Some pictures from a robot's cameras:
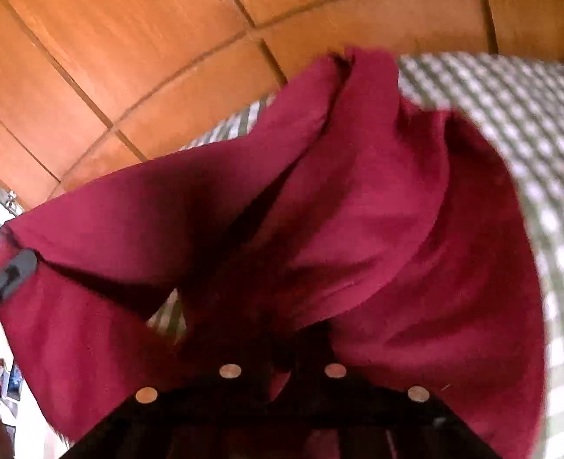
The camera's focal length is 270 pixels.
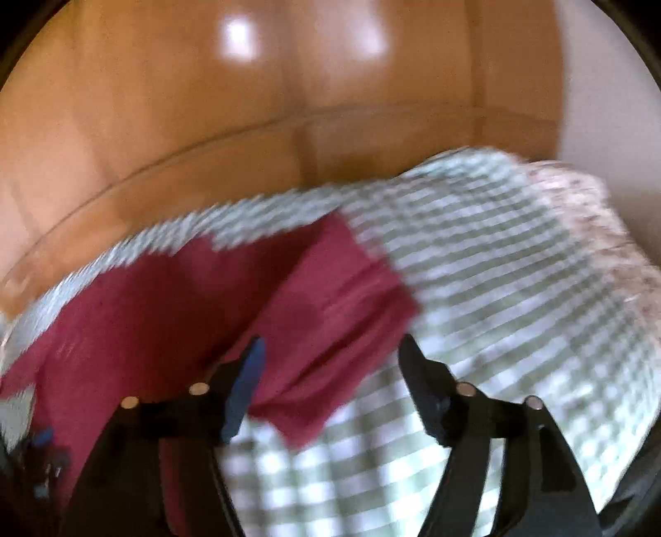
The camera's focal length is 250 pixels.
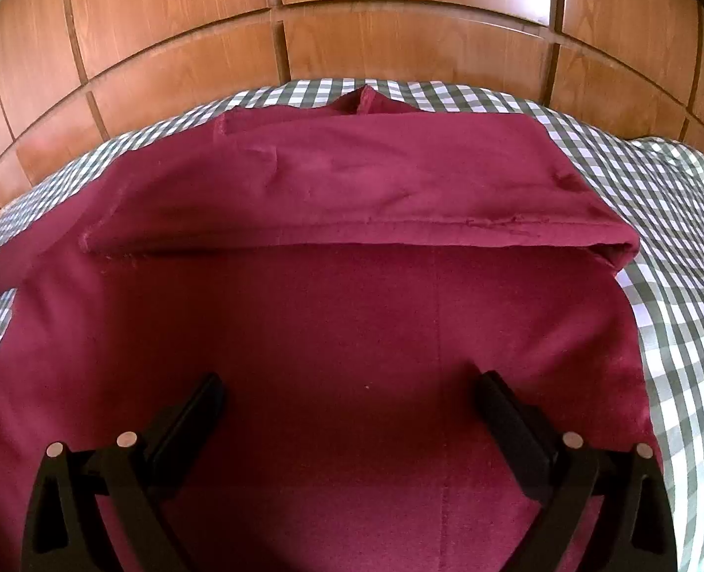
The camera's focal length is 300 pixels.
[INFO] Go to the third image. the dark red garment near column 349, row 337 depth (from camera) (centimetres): 12
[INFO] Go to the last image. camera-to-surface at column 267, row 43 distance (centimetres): 32
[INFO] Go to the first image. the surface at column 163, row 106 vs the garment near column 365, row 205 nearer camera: garment near column 365, row 205
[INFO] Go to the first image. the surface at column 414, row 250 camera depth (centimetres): 14
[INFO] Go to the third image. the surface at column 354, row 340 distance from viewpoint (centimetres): 12
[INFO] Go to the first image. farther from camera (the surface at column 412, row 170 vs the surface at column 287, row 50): surface at column 287, row 50
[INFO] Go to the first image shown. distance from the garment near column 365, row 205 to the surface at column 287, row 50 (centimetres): 39
